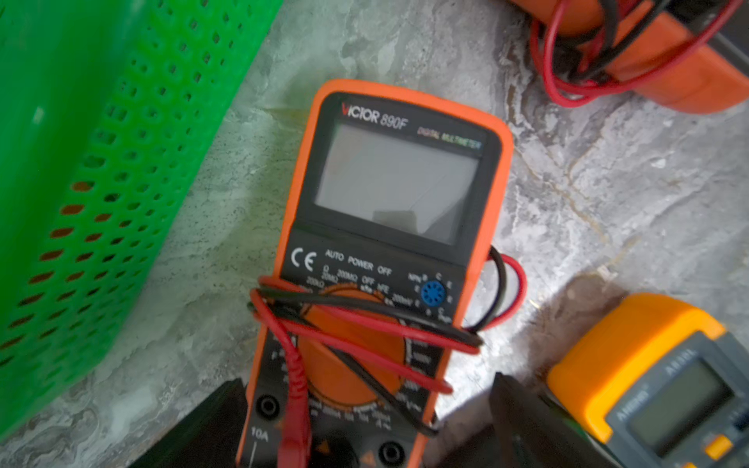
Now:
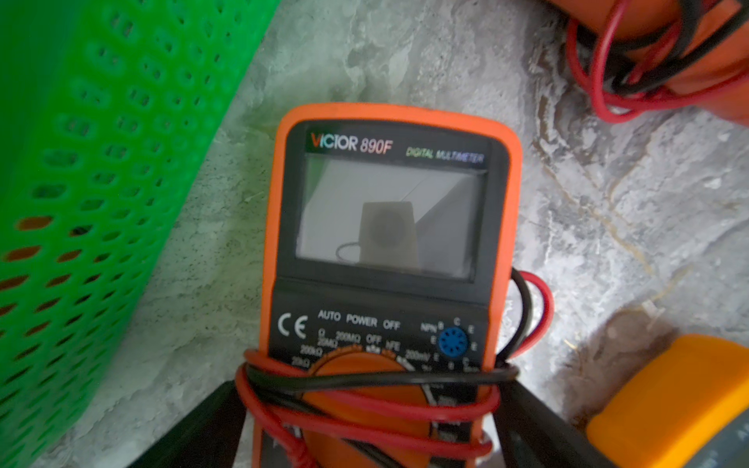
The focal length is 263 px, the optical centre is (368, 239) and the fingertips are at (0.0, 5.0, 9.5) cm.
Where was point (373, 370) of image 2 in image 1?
[365, 298]
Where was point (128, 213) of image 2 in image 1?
[155, 170]
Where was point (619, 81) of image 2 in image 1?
[574, 72]
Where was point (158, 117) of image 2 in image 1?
[184, 89]
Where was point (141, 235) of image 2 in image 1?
[163, 194]
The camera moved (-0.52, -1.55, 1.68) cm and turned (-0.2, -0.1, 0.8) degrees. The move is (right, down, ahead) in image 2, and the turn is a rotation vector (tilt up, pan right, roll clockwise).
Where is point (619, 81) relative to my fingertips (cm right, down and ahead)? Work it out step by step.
Same point in image 1: (574, 72)
Lens distortion: small
Without the rotation = (574, 72) rotated by (0.2, 0.1, -0.8) degrees = (573, 68)
Parallax in x = 573 - 619 = -46 px
Pixels from centre = 573 - 368 = 205 px
Depth = (focal length * move right - pixels from centre * move ahead) / parallax = (263 * (-0.52) - 205 * 1.68) / (-46) = (-136.76 - 344.4) / (-46) = -481.16 / (-46) = 10.5 cm
Right of the camera: about 10.1 cm
Down from the camera: about -5.9 cm
Offset = (right, down, depth) - fingertips = (10.1, -5.9, 10.5) - (0.0, 5.0, 9.5) = (10.1, -10.9, 1.0) cm
Would the fingertips close on that exact spot? no
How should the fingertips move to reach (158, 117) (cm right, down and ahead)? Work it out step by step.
Same point in image 1: (184, 89)
Lens distortion: small, but non-square pixels can throw off triangulation
Estimated depth: about 8.4 cm
Right of the camera: about -6.7 cm
Down from the camera: about -3.6 cm
Offset = (right, down, depth) - fingertips = (-6.7, -3.6, 8.4) - (0.0, 5.0, 9.5) = (-6.7, -8.6, -1.1) cm
Would the fingertips close on that exact spot? no
